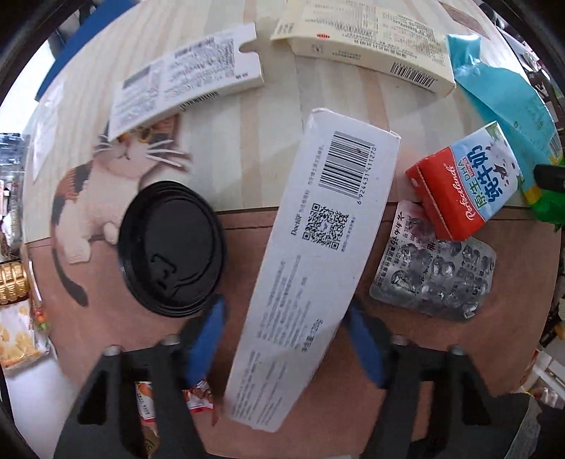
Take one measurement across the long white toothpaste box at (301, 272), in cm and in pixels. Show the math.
True span ≈ 4.4 cm
Endpoints: (263, 260), (355, 290)
Span in pixels = √((355 - 263)² + (290 - 260)²) = 97 px
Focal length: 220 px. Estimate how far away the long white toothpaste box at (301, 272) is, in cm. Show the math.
Distance from the camera = focal length · true span / span in pixels = 220 · 4.4 / 97 = 10.0 cm
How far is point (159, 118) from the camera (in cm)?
13.0
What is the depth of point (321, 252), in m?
0.092
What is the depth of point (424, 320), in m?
0.128
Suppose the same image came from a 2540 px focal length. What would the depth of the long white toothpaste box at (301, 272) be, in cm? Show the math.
Distance from the camera = focal length · true span / span in pixels = 2540 · 4.4 / 97 = 115.2 cm
